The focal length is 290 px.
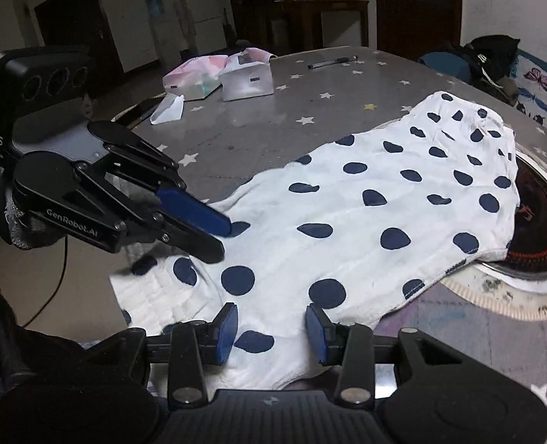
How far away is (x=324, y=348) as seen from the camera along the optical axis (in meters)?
0.09

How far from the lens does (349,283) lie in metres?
0.17

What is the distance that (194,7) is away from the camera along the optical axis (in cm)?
328.6

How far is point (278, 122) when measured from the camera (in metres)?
0.35

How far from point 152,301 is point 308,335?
0.315ft

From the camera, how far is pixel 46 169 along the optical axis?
12.6cm

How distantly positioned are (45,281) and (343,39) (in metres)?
3.24

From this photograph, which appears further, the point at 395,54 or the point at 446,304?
the point at 395,54

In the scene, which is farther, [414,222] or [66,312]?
[66,312]

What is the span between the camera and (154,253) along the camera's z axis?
20.2cm

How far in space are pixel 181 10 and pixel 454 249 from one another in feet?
15.82

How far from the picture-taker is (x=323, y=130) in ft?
1.05

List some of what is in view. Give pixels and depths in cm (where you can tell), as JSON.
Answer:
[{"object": "round inset hob", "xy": [540, 222]}, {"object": "tabletop", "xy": [255, 137], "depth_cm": 32.5}]

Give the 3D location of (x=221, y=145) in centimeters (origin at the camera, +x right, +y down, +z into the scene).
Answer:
(-5.9, -8.9, 32.2)

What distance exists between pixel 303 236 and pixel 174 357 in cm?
13.8

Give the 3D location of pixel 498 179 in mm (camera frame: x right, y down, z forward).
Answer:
(237, -50, 231)

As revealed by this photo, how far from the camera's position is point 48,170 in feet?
0.41
